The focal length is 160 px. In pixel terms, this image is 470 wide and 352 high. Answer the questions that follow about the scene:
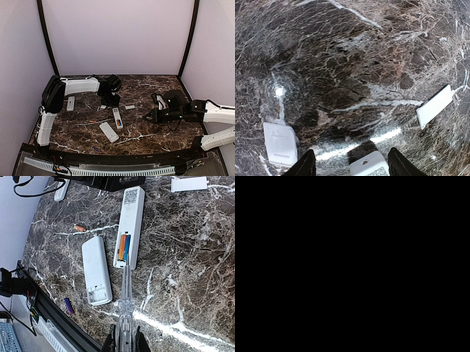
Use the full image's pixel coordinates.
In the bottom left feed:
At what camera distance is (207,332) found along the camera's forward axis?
182 millimetres

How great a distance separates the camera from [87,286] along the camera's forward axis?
312 millimetres

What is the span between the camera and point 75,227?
1.243ft

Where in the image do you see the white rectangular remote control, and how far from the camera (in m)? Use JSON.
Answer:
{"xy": [130, 224], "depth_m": 0.262}

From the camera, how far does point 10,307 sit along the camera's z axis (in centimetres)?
69.4

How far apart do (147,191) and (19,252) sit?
66.3 cm

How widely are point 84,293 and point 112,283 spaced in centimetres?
8.0

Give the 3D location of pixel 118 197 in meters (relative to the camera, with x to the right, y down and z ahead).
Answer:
(0.002, -0.139, 0.317)

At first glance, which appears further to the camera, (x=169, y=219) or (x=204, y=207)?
(x=169, y=219)

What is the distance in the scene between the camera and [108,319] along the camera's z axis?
0.289 meters

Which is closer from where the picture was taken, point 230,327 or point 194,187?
point 230,327

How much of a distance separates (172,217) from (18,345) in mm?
768

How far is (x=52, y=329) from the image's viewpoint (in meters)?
0.397

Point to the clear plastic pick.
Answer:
[126,290]

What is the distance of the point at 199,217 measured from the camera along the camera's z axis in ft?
0.688

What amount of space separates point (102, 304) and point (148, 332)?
0.348ft

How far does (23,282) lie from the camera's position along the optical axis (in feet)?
1.680

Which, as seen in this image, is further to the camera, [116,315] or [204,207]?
[116,315]

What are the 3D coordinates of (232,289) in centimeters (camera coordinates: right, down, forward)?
(14.9, 3.5, 17.0)
